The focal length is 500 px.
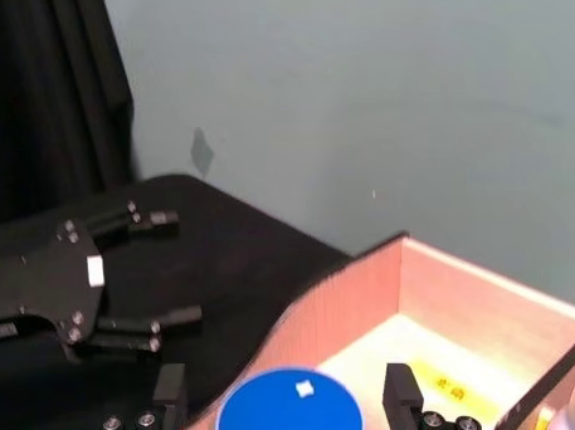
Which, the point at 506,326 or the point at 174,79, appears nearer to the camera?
the point at 506,326

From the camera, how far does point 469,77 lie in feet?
1.210

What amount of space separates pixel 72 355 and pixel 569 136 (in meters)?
0.333

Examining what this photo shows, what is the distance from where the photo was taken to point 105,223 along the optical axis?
1.032ft

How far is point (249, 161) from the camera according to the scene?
2.104 ft

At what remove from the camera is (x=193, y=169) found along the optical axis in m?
0.780

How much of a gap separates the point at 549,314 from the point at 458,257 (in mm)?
201

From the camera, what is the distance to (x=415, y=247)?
28.8 cm

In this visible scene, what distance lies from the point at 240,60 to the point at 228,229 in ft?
0.662

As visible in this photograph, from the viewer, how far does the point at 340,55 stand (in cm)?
46.0

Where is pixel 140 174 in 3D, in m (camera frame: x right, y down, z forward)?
(-0.292, -0.081, 0.969)

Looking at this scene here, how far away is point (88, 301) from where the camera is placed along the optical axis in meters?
0.269

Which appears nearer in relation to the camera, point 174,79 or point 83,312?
point 83,312

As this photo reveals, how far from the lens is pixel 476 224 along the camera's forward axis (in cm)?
40.7

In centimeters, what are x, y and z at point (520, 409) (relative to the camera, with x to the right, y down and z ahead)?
(8.7, 7.3, 18.7)

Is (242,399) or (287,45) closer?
(242,399)

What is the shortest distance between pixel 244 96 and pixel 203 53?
0.094 metres
